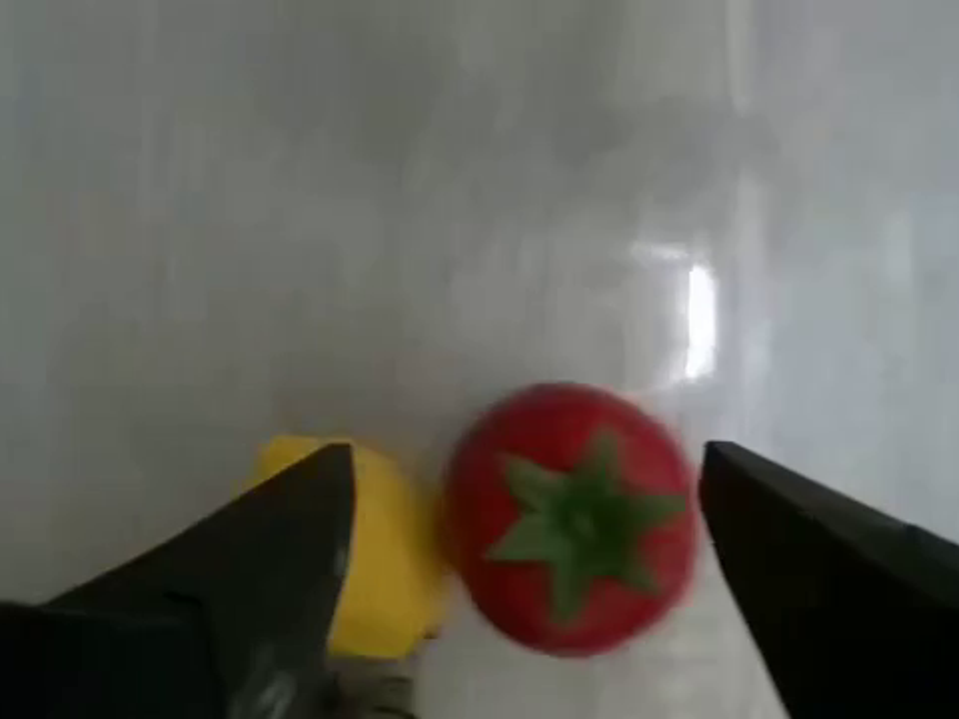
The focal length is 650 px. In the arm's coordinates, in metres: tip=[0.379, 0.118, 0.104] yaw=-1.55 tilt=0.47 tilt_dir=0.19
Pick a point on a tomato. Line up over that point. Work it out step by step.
Tomato: at (572, 522)
Going straight down, the gripper lands at: (529, 464)
Gap right in the image ≈ 0.009 m
Gap up in the image ≈ -0.012 m
Image right, in the arm's axes = (cos(yaw), sin(yaw)) = (cos(-1.55), sin(-1.55)) = (0.021, -1.000)
Image up, in the arm's axes = (-sin(yaw), cos(yaw)) = (1.000, 0.021)
Move = gap right × image right + gap up × image up = 0.009 × (0.021, -1.000) + (-0.012) × (1.000, 0.021) = (-0.012, -0.009) m
Goal = tip + move = (0.379, 0.118) + (-0.012, -0.009) = (0.367, 0.109) m
Distance to move = √((-0.012)² + (-0.009)²) = 0.015 m
Lined up to begin with (within 0.02 m)? 0.015 < 0.02, so yes
